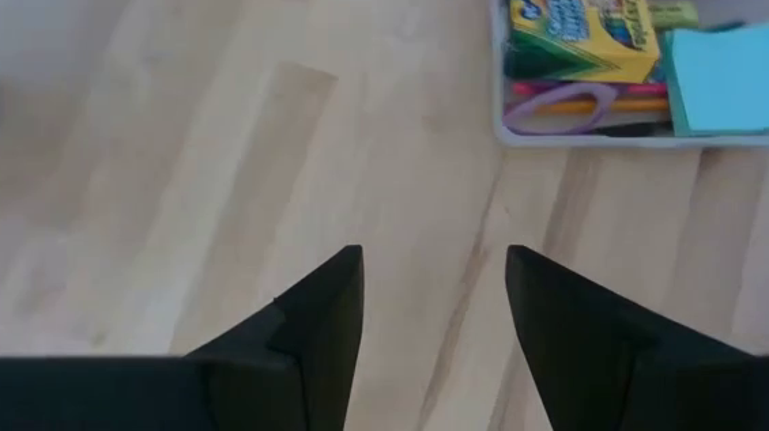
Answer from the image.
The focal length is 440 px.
[request] In the wrist image, what vertical offset does the yellow-green crayon box at pixel x=581, y=37 have from the end effector's pointing axis, in m? Round it. Answer in a sentence.
[reply] In the gripper frame, the yellow-green crayon box at pixel x=581, y=37's up/down displacement from the approach line is 0.05 meters up.
[request] how far do the fingers have to go forward to get to the yellow-green crayon box at pixel x=581, y=37
Give it in m. Round it. Answer in a sentence.
[reply] Ignoring sideways offset, the yellow-green crayon box at pixel x=581, y=37 is ahead of the fingertips along the gripper's axis by 0.22 meters.
[request] From the wrist camera, does the yellow-green crayon box at pixel x=581, y=37 show up left or right of the gripper? Answer in a sentence.
[reply] The yellow-green crayon box at pixel x=581, y=37 is positioned to the gripper's right.
